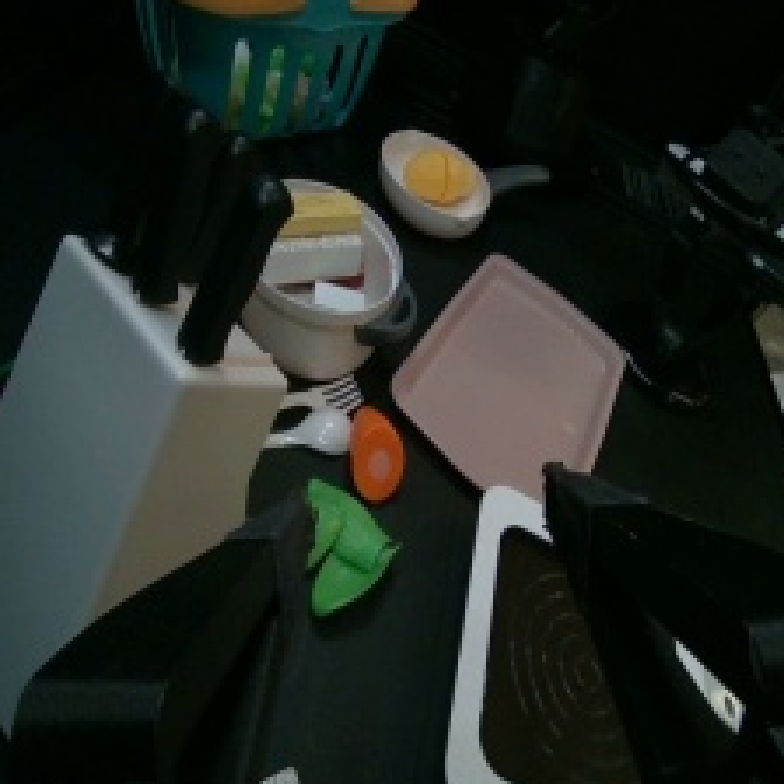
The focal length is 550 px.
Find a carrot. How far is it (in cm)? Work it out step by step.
Pixel: (376, 456)
Opposite edges: (348, 455), (404, 455)
Span in the image = 404 - 348 = 56 px
Real span ~ 3.9 cm
Depth = focal length * real span / span in the image = 550 * 3.9 / 56 = 38.3 cm
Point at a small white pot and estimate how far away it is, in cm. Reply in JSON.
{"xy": [306, 341], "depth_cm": 39.7}
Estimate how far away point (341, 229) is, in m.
0.440
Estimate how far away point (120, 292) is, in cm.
20.9
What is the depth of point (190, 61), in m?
0.471
